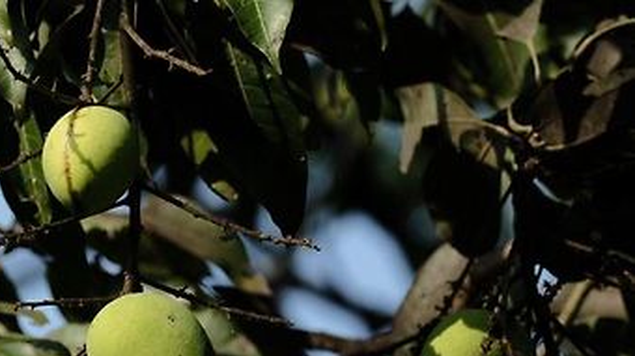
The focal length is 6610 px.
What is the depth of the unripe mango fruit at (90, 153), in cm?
371.2
